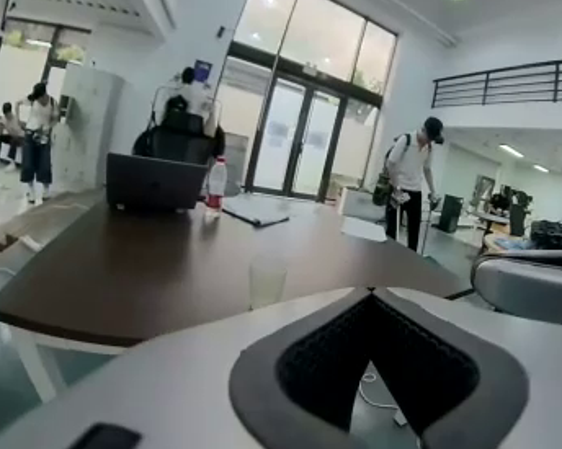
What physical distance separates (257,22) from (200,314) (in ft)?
16.44

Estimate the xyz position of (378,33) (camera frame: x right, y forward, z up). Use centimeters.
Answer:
(188.4, 408.6, 419.5)

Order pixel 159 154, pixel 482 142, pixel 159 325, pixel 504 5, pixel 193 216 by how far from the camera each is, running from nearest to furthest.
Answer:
1. pixel 159 325
2. pixel 193 216
3. pixel 159 154
4. pixel 504 5
5. pixel 482 142

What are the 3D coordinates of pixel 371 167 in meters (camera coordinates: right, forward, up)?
(1.883, 4.891, 1.189)

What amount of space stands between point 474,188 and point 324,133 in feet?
13.32

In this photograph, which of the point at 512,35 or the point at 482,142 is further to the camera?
the point at 482,142

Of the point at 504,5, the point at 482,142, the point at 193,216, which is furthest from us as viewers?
the point at 482,142

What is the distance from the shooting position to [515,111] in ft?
8.80

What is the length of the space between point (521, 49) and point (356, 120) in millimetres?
3732

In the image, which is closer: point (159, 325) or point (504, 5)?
point (159, 325)

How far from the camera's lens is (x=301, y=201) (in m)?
4.93

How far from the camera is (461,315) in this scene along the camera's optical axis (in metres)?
0.07

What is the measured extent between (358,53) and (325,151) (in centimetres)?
227.7

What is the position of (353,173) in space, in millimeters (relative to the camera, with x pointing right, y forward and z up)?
(1539, 5121, 1079)

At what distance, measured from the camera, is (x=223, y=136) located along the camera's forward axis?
3797 mm

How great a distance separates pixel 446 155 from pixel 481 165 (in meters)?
0.99

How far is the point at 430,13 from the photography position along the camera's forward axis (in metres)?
3.42

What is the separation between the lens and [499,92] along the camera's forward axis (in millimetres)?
2918

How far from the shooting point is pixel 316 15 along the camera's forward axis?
151.23 inches

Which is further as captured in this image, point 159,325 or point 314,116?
point 314,116

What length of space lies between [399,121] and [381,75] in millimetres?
1137

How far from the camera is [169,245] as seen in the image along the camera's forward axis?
27.88 inches

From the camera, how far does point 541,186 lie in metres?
3.32
